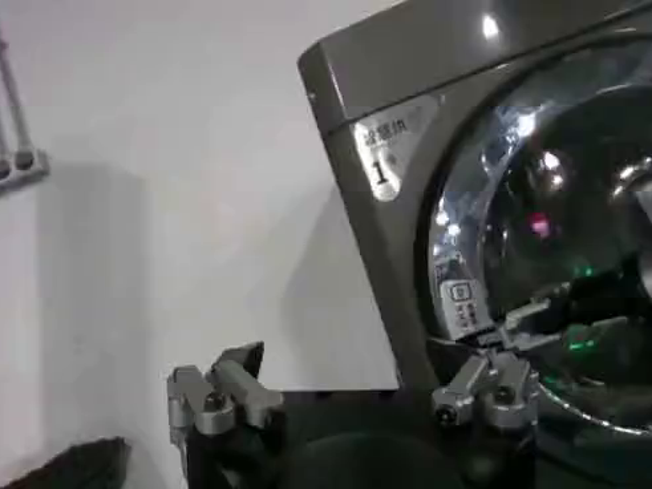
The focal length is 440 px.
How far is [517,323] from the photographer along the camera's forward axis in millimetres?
439

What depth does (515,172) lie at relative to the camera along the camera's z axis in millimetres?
603

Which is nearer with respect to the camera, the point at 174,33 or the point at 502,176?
the point at 502,176

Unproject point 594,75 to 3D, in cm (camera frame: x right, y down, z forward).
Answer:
(36.3, -22.9, 58.9)

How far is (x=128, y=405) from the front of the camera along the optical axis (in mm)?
1497

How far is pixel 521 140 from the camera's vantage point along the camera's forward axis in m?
0.60

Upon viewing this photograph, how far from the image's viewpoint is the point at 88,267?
158.2 centimetres

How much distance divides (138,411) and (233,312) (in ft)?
1.54

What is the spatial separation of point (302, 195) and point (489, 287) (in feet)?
3.22

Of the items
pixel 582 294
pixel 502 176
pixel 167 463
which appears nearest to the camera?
pixel 582 294

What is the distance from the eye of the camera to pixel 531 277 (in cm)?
60.4

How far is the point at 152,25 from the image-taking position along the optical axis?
5.407ft

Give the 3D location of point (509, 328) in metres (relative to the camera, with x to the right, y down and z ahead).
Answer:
(0.187, 0.086, 0.443)

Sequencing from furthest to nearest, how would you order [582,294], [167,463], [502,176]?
1. [167,463]
2. [502,176]
3. [582,294]

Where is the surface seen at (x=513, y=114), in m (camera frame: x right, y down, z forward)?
(0.258, -0.178, 0.601)

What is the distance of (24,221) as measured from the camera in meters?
1.64

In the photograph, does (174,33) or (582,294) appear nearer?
(582,294)

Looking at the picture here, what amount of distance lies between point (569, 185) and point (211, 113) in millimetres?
1286

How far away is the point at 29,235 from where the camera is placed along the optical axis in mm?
1632

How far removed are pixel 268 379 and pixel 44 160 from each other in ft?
3.84

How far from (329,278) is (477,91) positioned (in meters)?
0.91

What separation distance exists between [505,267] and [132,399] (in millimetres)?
1374

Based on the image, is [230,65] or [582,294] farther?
[230,65]
